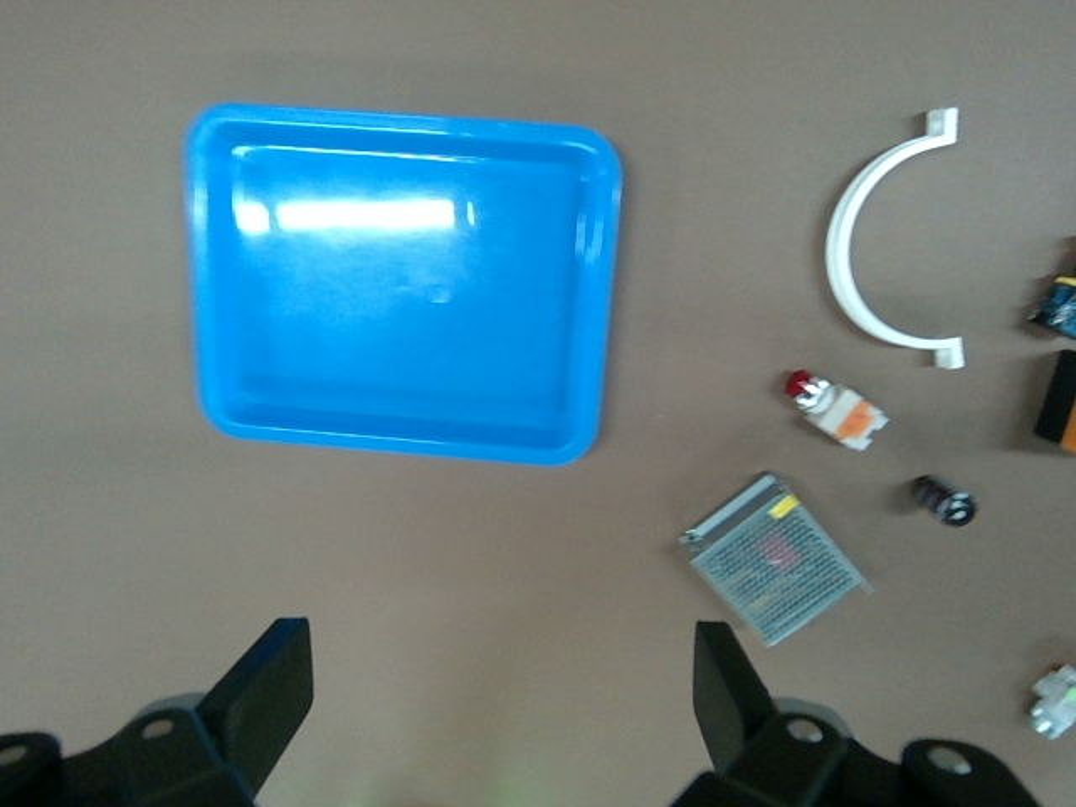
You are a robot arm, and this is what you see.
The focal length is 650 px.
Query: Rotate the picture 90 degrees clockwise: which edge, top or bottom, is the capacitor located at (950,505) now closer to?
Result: Bottom.
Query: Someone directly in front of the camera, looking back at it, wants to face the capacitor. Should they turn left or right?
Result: Left.
